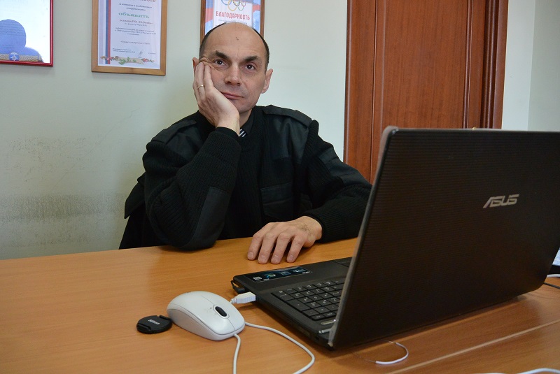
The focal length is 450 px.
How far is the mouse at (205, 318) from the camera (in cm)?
58.2
